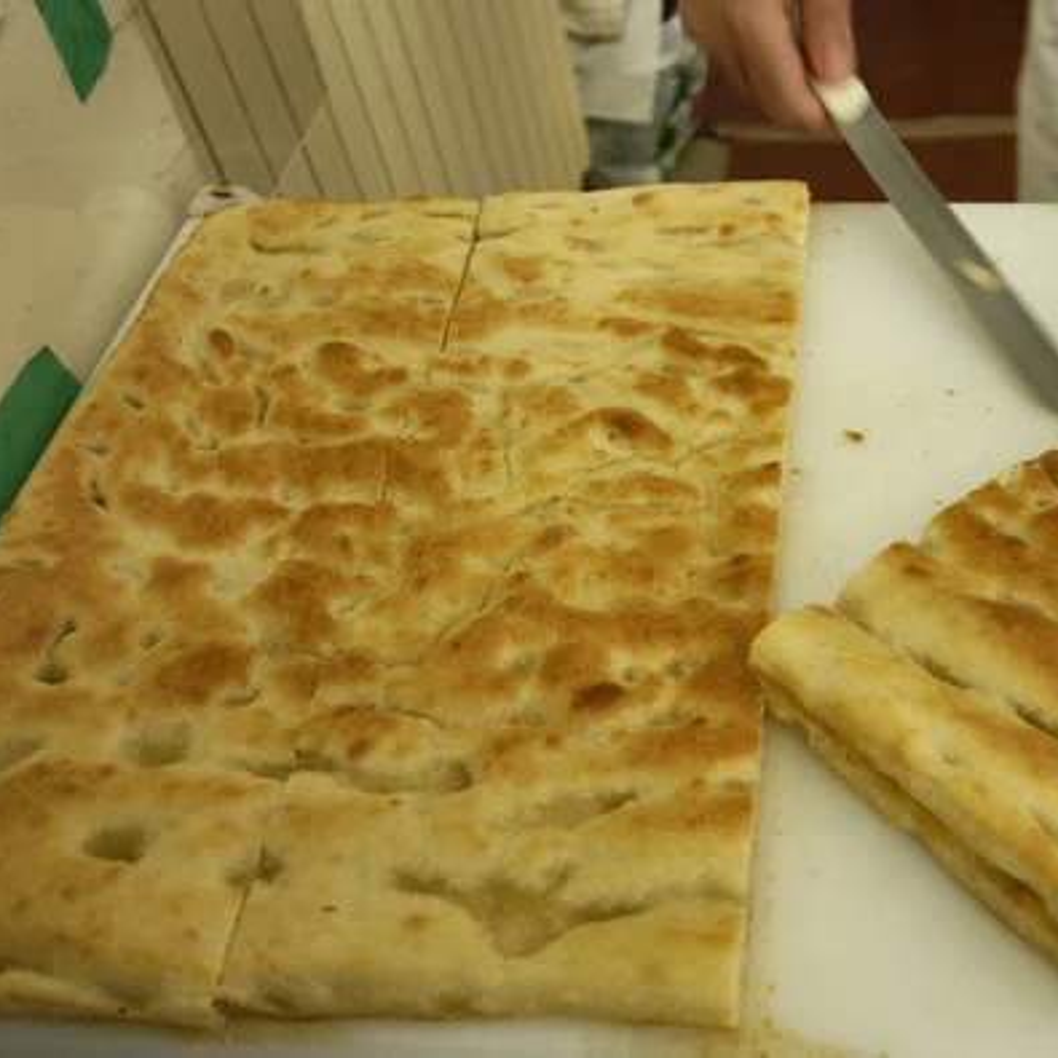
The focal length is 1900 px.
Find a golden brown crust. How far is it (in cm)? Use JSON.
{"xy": [561, 644], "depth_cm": 94.6}
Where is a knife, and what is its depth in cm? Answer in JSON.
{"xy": [957, 250], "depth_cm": 117.8}
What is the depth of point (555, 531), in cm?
100.4
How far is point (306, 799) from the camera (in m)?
0.895
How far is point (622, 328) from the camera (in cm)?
112.2
